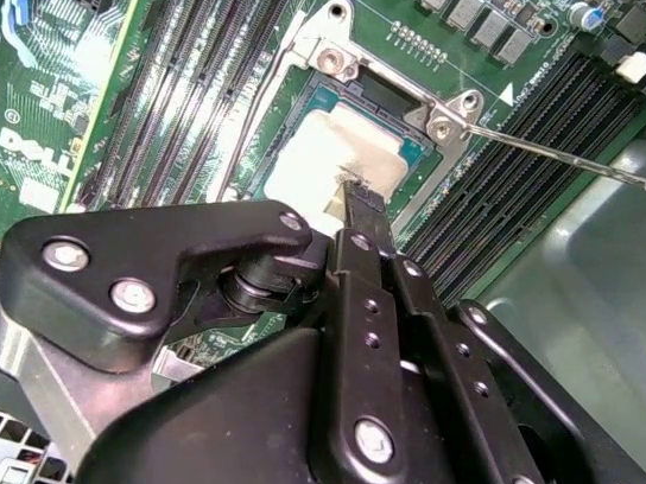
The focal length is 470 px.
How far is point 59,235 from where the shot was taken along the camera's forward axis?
0.239 ft

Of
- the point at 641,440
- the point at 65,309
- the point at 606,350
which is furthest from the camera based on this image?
the point at 606,350

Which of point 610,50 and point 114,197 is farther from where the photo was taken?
point 114,197

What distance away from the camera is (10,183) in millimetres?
179

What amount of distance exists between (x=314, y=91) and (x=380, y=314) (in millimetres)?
95

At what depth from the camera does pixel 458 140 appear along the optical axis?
0.568 feet

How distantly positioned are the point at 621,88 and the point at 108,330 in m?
0.175

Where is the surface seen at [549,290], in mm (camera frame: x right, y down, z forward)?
(90, 19, 186)

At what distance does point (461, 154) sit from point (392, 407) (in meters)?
0.128

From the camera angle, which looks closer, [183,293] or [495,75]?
[183,293]

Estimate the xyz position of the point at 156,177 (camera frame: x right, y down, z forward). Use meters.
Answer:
(-0.063, -0.024, 0.176)

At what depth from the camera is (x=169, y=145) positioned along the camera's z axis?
0.557 feet

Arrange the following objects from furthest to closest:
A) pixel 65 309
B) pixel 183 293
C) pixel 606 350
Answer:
pixel 606 350, pixel 183 293, pixel 65 309

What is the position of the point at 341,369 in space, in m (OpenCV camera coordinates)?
(0.003, 0.020, 0.073)

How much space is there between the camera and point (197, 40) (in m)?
0.152

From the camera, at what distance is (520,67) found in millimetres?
161

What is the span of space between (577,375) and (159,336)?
0.146 meters

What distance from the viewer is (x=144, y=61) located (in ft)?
0.502

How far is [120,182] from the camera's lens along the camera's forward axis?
0.175m

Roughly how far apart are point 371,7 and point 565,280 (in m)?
0.124

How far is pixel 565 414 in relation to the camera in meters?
0.099

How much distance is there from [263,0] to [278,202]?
0.071 metres

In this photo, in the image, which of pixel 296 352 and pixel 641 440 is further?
pixel 641 440
